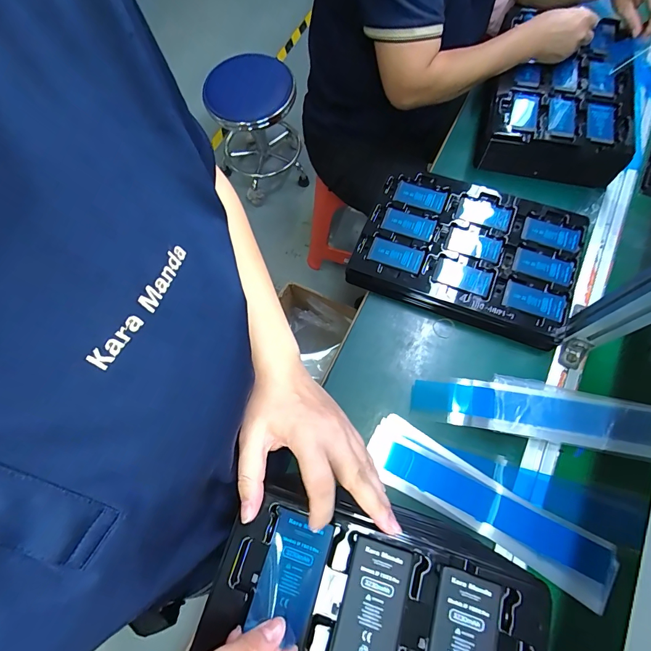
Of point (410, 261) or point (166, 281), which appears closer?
point (166, 281)

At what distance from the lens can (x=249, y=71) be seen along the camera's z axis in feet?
4.233

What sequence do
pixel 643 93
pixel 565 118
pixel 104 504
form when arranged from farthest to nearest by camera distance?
1. pixel 643 93
2. pixel 565 118
3. pixel 104 504

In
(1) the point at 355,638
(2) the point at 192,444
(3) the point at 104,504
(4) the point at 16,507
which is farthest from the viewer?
(1) the point at 355,638

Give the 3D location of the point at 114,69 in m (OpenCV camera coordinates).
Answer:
(-0.098, -0.118, 0.170)

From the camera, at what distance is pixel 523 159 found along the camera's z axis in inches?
25.21

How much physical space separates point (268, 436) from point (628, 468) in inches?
20.17

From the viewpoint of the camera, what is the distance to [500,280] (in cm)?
56.1

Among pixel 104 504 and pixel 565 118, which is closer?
pixel 104 504

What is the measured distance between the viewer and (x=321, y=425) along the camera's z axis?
11.26 inches

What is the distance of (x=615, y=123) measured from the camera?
0.602 m

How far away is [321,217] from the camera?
1210mm

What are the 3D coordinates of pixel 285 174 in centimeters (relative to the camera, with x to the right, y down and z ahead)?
(-16.3, -62.0, 150.5)

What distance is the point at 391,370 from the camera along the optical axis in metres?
0.565

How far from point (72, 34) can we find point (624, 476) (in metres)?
0.693

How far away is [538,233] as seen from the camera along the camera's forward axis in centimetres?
58.2

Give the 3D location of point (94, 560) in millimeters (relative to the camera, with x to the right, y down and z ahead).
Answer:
(-104, 106, 165)

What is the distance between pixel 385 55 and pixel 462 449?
25.68 inches

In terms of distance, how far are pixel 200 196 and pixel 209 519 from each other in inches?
8.93

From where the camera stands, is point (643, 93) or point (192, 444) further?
point (643, 93)

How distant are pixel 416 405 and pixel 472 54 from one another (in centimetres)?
60.3

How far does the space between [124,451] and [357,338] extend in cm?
44.0

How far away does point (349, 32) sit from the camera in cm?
65.7
